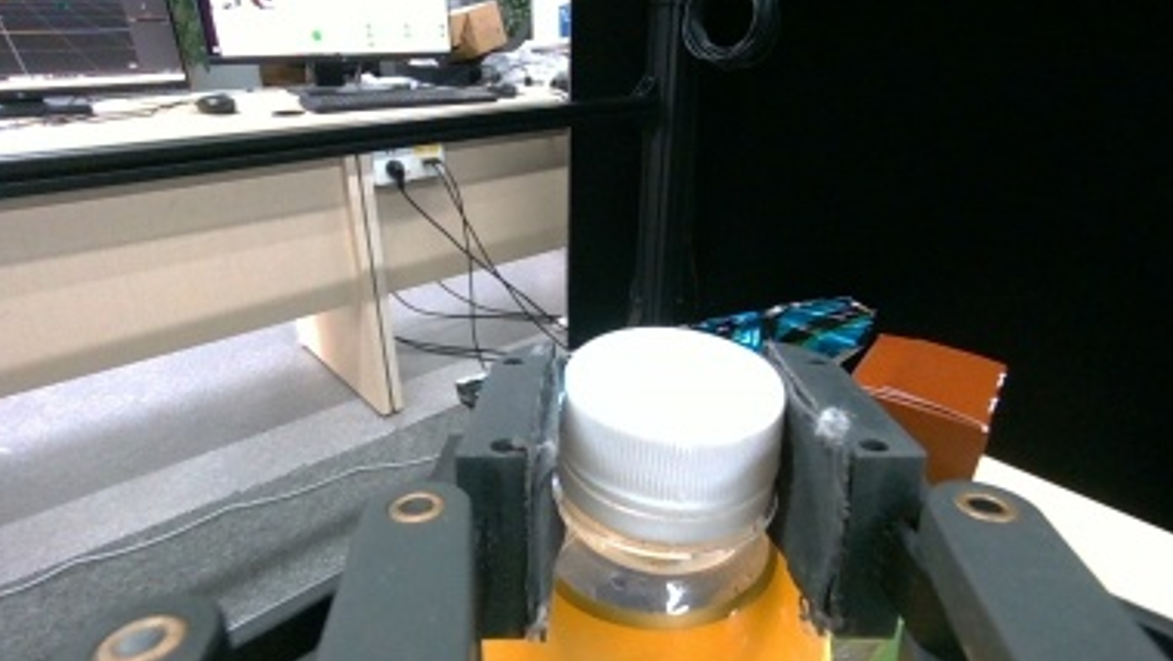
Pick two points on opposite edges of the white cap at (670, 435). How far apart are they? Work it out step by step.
Real size ≈ 2.8 cm
Edges: (564, 426), (779, 446)
Apparent size = √((779 - 564)² + (446 - 426)²) = 216 px
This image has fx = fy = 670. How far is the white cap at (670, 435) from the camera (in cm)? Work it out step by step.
Depth = focal length · real size / apparent size = 670 · 2.8 / 216 = 8.7 cm
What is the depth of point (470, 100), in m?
1.560
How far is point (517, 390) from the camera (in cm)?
9.0
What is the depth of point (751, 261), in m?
1.355
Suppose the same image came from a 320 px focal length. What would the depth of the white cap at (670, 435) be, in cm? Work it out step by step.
Depth = focal length · real size / apparent size = 320 · 2.8 / 216 = 4.1 cm
